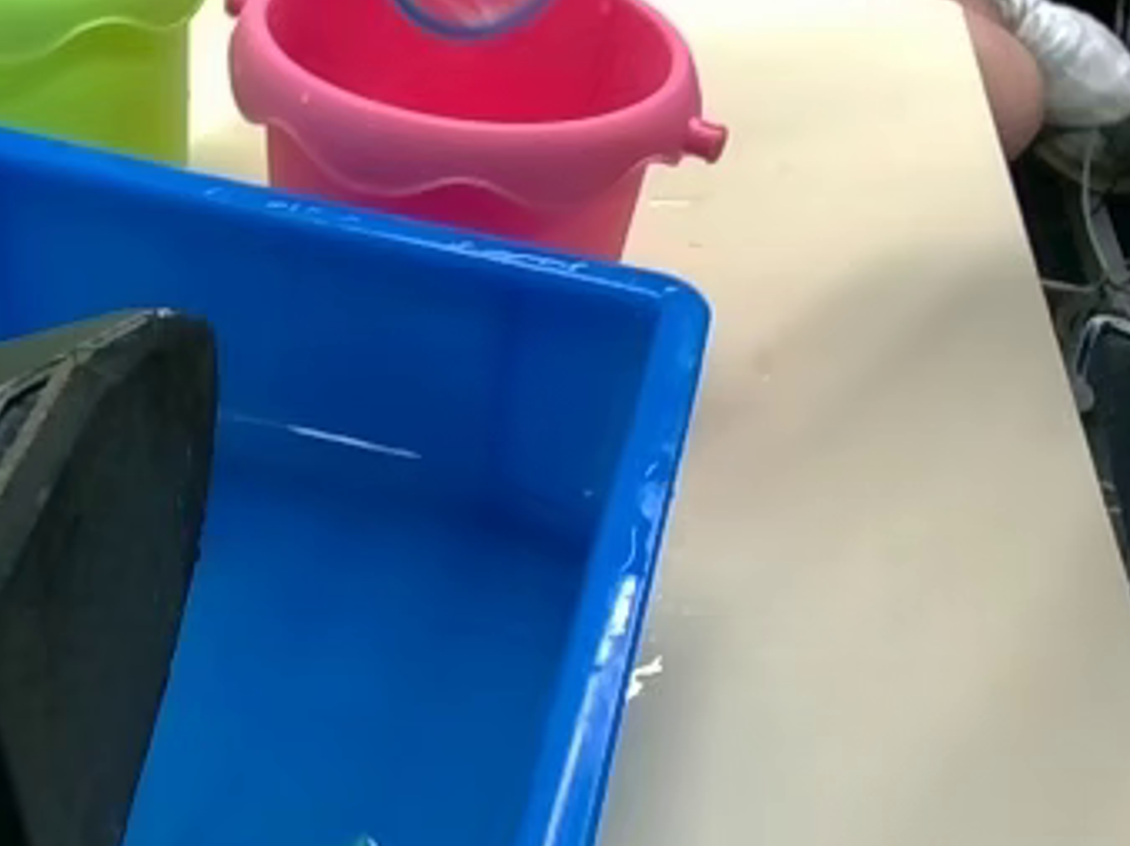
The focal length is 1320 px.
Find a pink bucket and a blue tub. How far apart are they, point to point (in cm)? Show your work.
Pink bucket: pixel (519, 135), depth ≈ 28.0 cm
Blue tub: pixel (453, 429), depth ≈ 28.4 cm
Difference in the image plane ≈ 6.4 cm
Depth difference = 28.4 - 28.0 = 0.4 cm
Distance = √(difference in the image plane² + depth difference²) = √(6.4² + 0.4²) = 6.4 cm
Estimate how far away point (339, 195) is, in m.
0.290
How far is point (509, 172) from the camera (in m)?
0.281
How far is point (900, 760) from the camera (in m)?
0.283
